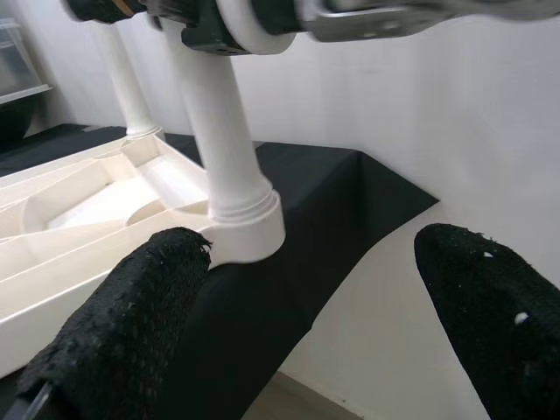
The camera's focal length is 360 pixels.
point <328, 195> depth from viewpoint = 16.5 inches
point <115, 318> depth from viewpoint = 2.4 inches
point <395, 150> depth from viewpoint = 17.2 inches
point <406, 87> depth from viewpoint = 15.4 inches
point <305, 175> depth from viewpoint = 17.1 inches
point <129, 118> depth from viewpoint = 22.1 inches
